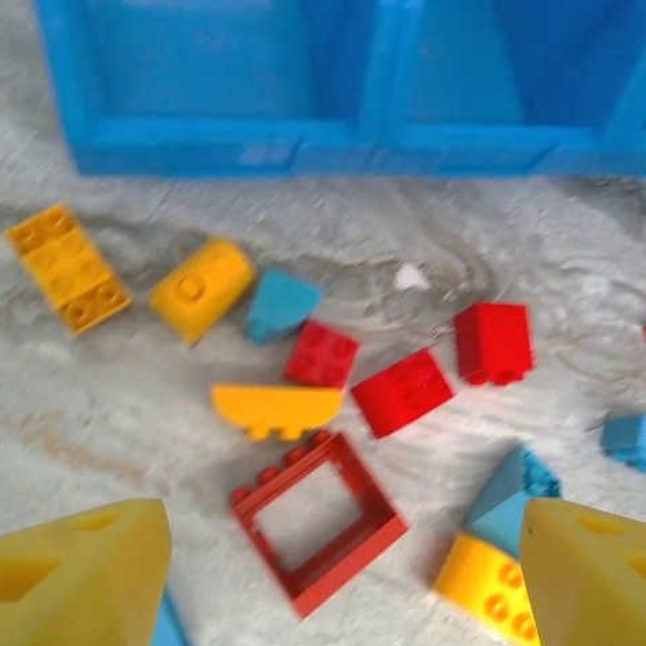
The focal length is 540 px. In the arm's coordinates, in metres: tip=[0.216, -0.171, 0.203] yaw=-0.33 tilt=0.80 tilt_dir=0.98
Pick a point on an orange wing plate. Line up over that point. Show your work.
Orange wing plate: at (276, 408)
Spot straight below the gripper: (250, 513)
Error right in the image ~ 0.008 m
Error up in the image ~ 0.048 m
Image right, in the arm's axes = (cos(yaw), sin(yaw)) = (cos(-0.33), sin(-0.33)) = (0.946, -0.324)
Image up, in the arm's axes = (-sin(yaw), cos(yaw)) = (0.324, 0.946)
Move = error right * image right + error up * image up = 0.008 * (0.946, -0.324) + 0.048 * (0.324, 0.946) = (0.023, 0.043) m
New position = tip + move = (0.216, -0.171) + (0.023, 0.043) = (0.239, -0.128) m
Length of the move = sqrt(0.023**2 + 0.043**2) = 0.049 m
Lined up before moving (within 0.02 m)? 0.049 >= 0.02, so no
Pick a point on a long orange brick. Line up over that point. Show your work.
Long orange brick: at (65, 265)
Spot straight below the gripper: (250, 513)
Error right in the image ~ -0.097 m
Error up in the image ~ 0.115 m
Image right, in the arm's axes = (cos(yaw), sin(yaw)) = (cos(-0.33), sin(-0.33)) = (0.946, -0.324)
Image up, in the arm's axes = (-sin(yaw), cos(yaw)) = (0.324, 0.946)
Move = error right * image right + error up * image up = -0.097 * (0.946, -0.324) + 0.115 * (0.324, 0.946) = (-0.055, 0.140) m
New position = tip + move = (0.216, -0.171) + (-0.055, 0.140) = (0.161, -0.031) m
Length of the move = sqrt((-0.055)**2 + 0.140**2) = 0.150 m
Lined up before moving (within 0.02 m)? 0.150 >= 0.02, so no
